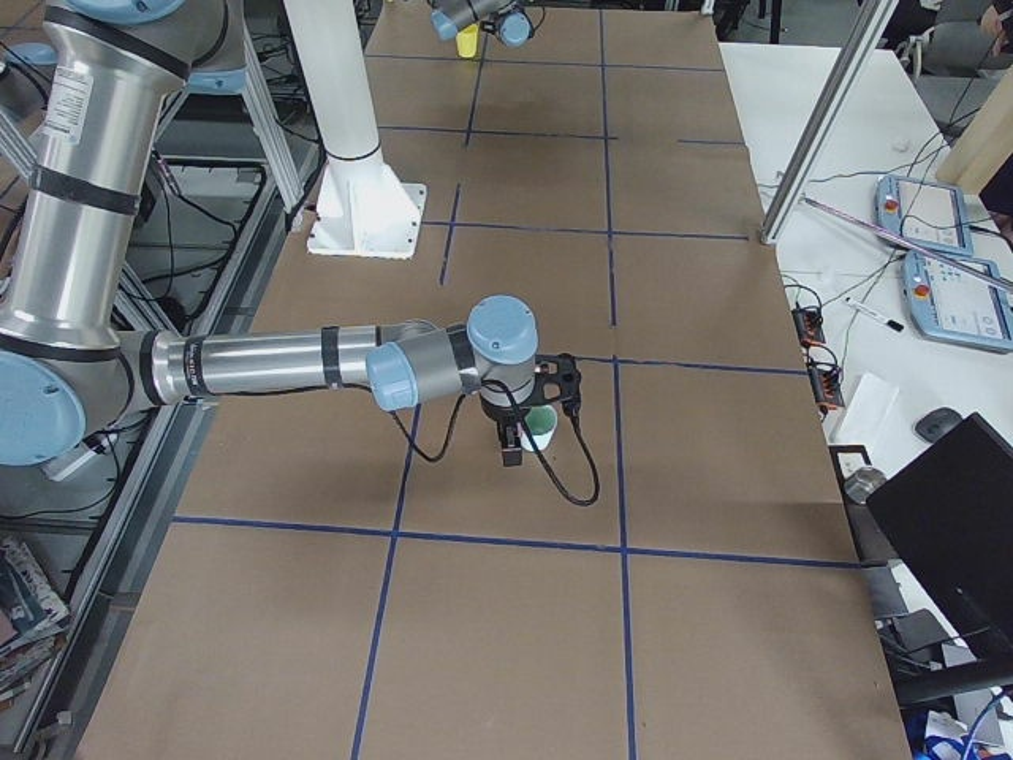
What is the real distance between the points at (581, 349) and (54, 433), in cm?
92.6
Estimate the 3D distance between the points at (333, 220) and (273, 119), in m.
0.271
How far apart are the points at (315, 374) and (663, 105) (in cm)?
152.5
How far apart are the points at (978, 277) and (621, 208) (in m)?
0.919
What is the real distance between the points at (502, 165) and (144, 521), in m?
1.600
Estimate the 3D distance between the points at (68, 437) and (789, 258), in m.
1.586
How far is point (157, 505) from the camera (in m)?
1.951
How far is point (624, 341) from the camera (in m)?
1.271
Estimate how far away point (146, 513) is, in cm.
191.9
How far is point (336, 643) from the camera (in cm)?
92.4
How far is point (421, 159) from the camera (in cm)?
163.7
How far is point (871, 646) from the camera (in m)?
0.923
